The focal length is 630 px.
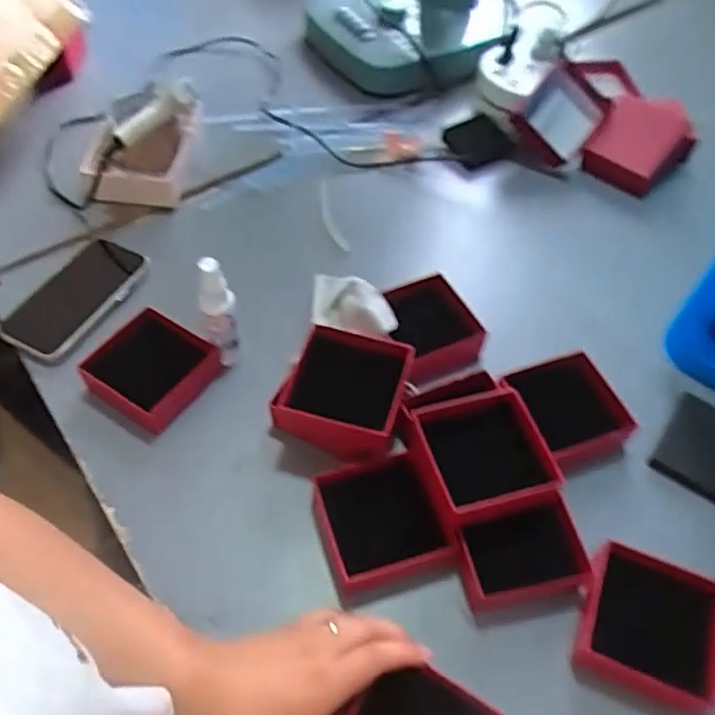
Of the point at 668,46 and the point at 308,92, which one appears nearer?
the point at 308,92

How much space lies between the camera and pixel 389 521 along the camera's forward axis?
0.568 metres

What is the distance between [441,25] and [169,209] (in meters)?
0.499

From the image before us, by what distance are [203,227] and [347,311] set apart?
0.721 ft

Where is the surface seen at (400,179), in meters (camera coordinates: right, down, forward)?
(0.052, -0.214, 0.777)

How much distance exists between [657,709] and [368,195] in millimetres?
579

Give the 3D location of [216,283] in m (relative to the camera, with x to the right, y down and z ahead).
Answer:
(-0.115, -0.060, 0.517)

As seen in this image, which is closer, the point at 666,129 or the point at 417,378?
the point at 417,378

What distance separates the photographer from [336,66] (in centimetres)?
89.5

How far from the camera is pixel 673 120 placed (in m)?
0.791

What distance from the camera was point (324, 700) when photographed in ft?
1.239

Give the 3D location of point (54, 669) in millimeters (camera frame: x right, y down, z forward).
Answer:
(-131, 135, 264)

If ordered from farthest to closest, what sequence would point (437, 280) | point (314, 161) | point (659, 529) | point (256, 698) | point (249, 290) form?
point (314, 161), point (249, 290), point (437, 280), point (659, 529), point (256, 698)

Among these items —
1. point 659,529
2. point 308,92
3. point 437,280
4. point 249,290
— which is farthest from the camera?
point 308,92

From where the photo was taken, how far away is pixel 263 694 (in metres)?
0.377

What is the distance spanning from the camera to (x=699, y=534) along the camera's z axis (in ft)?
1.777

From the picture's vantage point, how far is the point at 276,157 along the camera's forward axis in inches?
31.06

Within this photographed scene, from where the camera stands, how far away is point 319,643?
1.320 ft

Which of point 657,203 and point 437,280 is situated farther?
point 657,203

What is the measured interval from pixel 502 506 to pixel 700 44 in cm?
99.2

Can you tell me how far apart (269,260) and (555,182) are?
375mm

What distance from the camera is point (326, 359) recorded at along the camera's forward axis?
1.787 feet

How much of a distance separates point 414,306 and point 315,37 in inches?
19.18
